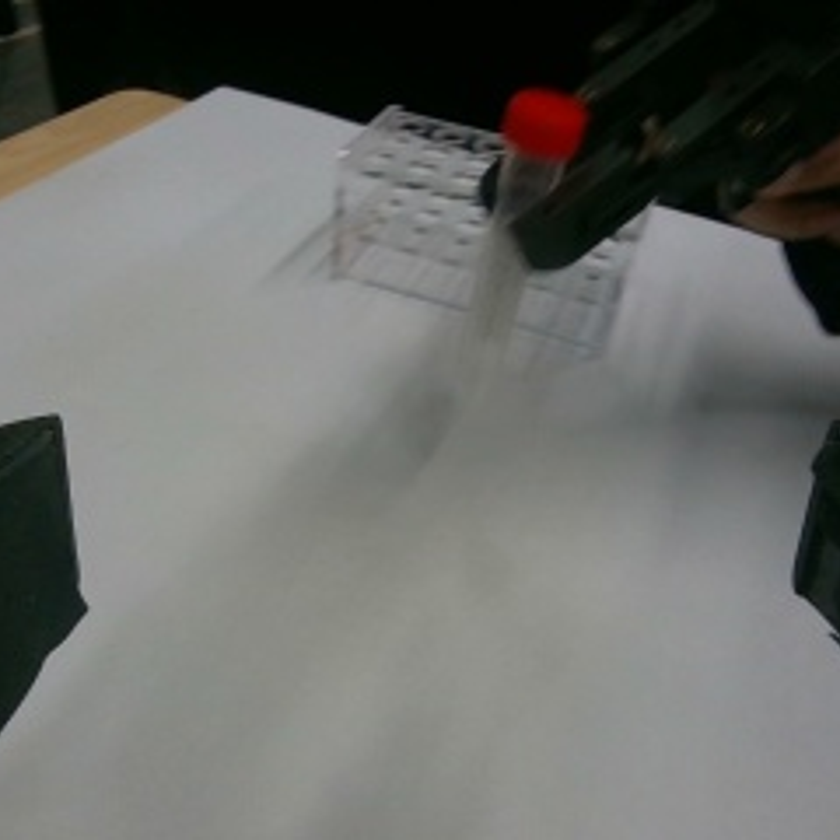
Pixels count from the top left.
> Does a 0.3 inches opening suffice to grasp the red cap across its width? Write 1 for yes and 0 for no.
0
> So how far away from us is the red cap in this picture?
around 7.9 inches
